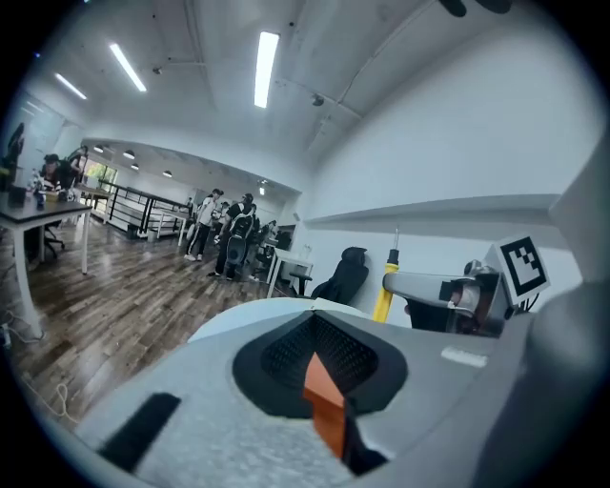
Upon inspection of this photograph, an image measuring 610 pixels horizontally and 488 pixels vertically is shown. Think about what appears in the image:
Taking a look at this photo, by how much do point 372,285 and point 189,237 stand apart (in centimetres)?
320.9

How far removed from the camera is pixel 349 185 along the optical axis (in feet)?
5.244

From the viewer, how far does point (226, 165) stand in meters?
2.693

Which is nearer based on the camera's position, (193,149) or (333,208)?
(333,208)

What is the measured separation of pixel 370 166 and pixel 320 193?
1.251m

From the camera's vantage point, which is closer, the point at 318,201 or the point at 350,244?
the point at 350,244

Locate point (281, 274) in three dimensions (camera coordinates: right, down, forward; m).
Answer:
(-0.604, 0.721, 3.231)

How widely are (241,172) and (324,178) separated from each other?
1.888 metres

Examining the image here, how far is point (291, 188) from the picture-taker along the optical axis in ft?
10.420

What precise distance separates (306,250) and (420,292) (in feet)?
7.840

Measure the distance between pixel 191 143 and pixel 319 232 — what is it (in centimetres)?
347.6

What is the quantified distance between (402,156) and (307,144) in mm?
2642

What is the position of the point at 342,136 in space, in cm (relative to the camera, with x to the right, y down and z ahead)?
(63.4, -194.1, 224.4)

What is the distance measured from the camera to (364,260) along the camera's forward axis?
122.6 cm

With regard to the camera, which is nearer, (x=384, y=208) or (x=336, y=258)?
(x=384, y=208)

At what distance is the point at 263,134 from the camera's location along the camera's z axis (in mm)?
2775

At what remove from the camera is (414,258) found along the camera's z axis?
0.825 m

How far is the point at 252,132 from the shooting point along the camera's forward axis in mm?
2690

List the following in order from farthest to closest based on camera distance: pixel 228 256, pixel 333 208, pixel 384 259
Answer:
pixel 228 256 > pixel 333 208 > pixel 384 259

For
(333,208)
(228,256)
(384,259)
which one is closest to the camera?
(384,259)

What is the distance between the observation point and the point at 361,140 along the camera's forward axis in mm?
1571

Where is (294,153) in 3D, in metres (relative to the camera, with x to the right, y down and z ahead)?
(-0.303, -2.088, 3.054)

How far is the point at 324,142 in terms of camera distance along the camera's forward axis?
8.450 feet
